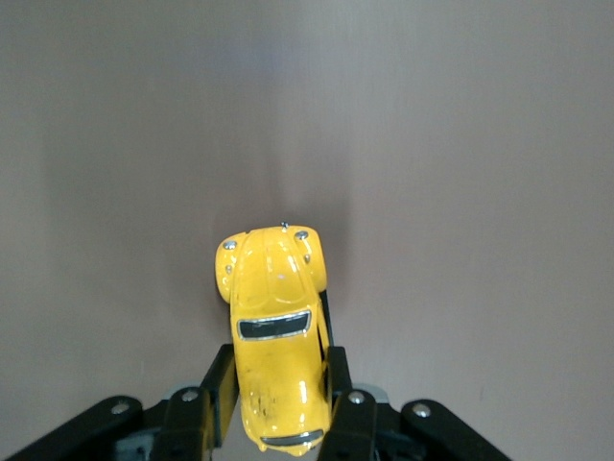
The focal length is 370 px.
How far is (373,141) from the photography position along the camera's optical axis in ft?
0.557

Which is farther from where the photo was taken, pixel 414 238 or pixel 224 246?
pixel 414 238

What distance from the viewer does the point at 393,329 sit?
7.00 inches

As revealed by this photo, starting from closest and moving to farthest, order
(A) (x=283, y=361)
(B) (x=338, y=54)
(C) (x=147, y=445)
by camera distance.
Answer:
(C) (x=147, y=445), (A) (x=283, y=361), (B) (x=338, y=54)

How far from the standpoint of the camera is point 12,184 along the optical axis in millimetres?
163

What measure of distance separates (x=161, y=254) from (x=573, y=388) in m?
0.212

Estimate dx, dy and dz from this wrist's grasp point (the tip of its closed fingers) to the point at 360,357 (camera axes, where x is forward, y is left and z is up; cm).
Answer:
(1.4, -3.5, -0.1)

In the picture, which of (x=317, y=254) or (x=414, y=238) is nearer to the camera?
(x=317, y=254)

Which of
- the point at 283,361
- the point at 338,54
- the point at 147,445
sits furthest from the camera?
the point at 338,54

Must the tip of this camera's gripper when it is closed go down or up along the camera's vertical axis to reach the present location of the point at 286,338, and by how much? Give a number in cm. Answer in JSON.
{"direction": "up", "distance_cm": 1.9}

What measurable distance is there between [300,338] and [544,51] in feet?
0.557

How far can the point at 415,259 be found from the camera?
0.175 meters

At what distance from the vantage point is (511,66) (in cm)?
17.0

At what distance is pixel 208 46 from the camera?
16.2 cm

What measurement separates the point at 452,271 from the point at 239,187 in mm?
107

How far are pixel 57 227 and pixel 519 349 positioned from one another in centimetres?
22.6

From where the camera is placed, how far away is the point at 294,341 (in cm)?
14.2

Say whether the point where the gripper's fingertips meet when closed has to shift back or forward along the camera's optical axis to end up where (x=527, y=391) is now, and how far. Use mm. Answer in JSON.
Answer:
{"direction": "forward", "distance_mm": 20}

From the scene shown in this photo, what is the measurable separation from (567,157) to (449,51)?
0.249ft

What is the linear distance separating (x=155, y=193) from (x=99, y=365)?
85 mm

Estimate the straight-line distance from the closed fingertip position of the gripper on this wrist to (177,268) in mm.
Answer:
66

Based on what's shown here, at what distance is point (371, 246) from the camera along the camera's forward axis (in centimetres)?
17.4

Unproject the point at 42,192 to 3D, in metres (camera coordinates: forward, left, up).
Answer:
(0.164, 0.119, 0.018)

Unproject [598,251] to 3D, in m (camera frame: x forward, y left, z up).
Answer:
(0.180, -0.141, -0.009)

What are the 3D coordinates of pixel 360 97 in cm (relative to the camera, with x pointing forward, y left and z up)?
(16.8, -2.3, 6.1)

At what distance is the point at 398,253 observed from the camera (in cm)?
17.5

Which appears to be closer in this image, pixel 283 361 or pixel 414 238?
pixel 283 361
